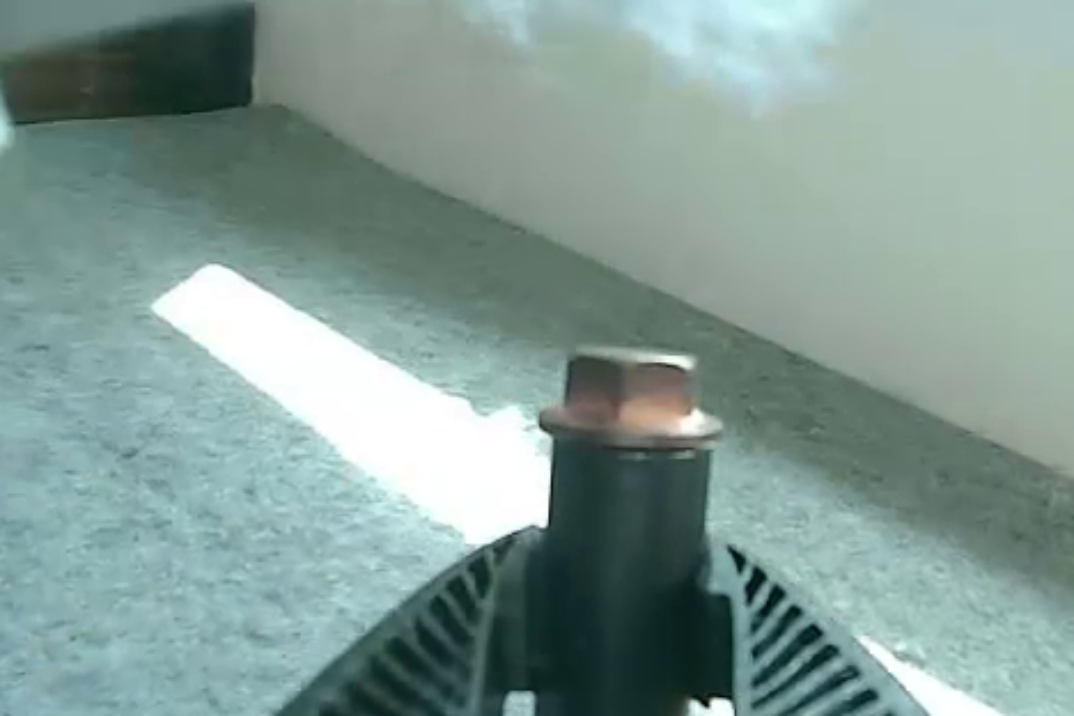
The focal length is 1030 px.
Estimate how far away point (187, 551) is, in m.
0.326
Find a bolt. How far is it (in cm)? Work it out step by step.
Pixel: (632, 395)
Endpoints: (628, 447), (634, 348)
Span in pixels = sqrt((634 - 628)^2 + (447 - 348)^2) = 99 px
Actual span: about 1.2 cm
Distance from the camera = focal length * actual span / span in pixels = 1030 * 1.2 / 99 = 12.5 cm
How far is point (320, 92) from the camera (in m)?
0.708
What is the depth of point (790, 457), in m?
0.447
